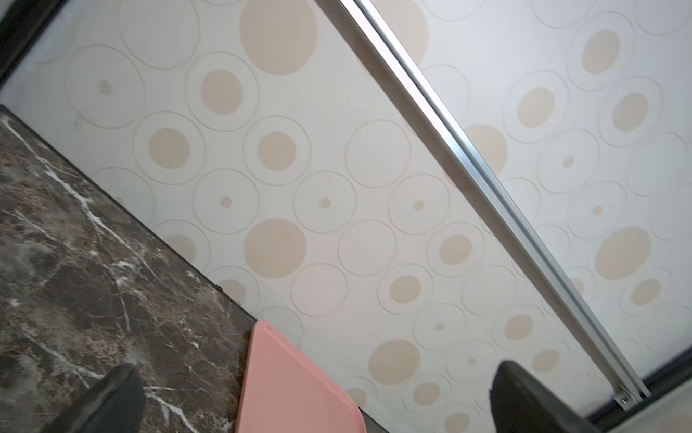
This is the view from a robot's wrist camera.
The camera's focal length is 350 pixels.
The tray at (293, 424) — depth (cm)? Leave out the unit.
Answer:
49.8
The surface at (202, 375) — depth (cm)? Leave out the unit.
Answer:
41.8
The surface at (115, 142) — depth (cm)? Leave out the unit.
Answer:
46.8
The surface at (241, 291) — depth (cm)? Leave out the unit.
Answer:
60.1
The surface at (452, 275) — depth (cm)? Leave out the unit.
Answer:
66.5
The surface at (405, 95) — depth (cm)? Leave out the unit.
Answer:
51.5
